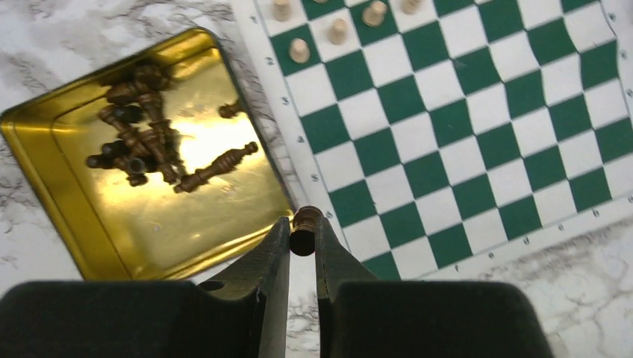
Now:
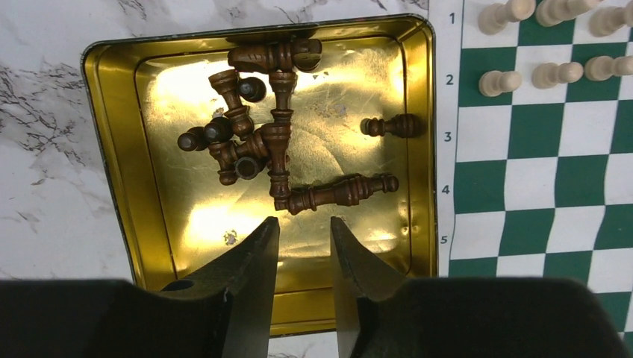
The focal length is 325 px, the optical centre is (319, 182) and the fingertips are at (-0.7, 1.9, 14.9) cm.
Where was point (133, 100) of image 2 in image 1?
[53, 147]
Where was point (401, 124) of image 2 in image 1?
[238, 102]
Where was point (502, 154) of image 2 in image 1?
[332, 100]
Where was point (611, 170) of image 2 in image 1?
[421, 84]
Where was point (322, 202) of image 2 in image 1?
[206, 176]
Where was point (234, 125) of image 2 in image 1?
[126, 142]
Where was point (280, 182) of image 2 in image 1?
[166, 168]
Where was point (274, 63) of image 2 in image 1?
[136, 91]
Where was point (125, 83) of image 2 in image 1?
[44, 136]
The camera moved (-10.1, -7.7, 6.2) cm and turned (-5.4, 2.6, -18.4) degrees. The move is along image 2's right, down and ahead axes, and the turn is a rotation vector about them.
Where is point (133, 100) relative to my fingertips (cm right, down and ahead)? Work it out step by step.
Match in image 1: (53, 147)
Lens distortion: small
Corrected for the turn = (53, 147) rotated by (5.4, -2.6, 18.4) degrees = (51, 23)
Disparity in x = 51 − 133 = -82 px
Pixels from centre = 51 − 319 = -268 px
Depth = (focal length × move right − pixels from centre × move ahead) / disparity = (325 × (-10.1) − (-268) × 6.2) / (-82) = (-3282.5 − (-1661.6)) / (-82) = -1620.9 / (-82) = 19.8 cm
Right of the camera ≈ -11.5 cm
Down from the camera ≈ -5.1 cm
Offset = (right, down, depth) − fingertips = (-11.5, -5.1, 19.8) − (-0.7, 1.9, 14.9) = (-10.8, -7.0, 4.9) cm
Between the fingers? no
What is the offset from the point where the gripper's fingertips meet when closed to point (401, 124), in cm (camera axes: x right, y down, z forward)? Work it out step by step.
Match in image 1: (238, 102)
Lens distortion: small
Corrected for the turn = (238, 102) rotated by (5.4, -2.6, 18.4) degrees = (255, 43)
Disparity in x = 255 − 401 = -146 px
Pixels from centre = 255 − 319 = -64 px
Depth = (focal length × move right − pixels from centre × move ahead) / disparity = (325 × (-10.1) − (-64) × 6.2) / (-146) = (-3282.5 − (-396.8)) / (-146) = -2885.7 / (-146) = 19.8 cm
Right of the camera = (x − centre x) × depth / focal length = (401 − 319) × 19.8 / 325 = 5.0 cm
Down from the camera = (y − centre y) × depth / focal length = (124 − 182) × 19.8 / 325 = -3.5 cm
Offset = (right, down, depth) − fingertips = (5.0, -3.5, 19.8) − (-0.7, 1.9, 14.9) = (5.7, -5.4, 4.9) cm
Between the fingers? no
